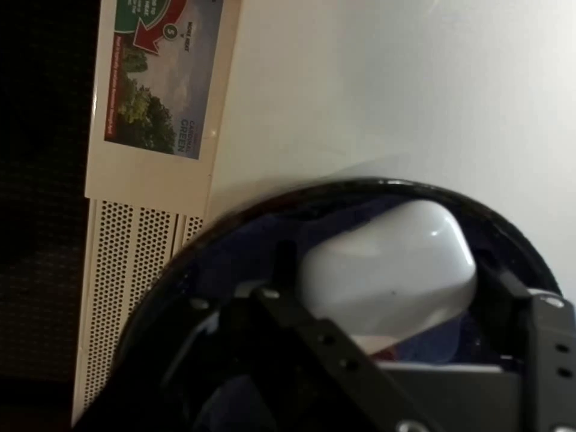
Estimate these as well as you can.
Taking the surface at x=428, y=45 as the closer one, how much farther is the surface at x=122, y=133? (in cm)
roughly 17.0 centimeters

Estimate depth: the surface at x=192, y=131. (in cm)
roughly 36.1 centimeters

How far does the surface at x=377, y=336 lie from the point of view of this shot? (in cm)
roughly 15.3 centimeters

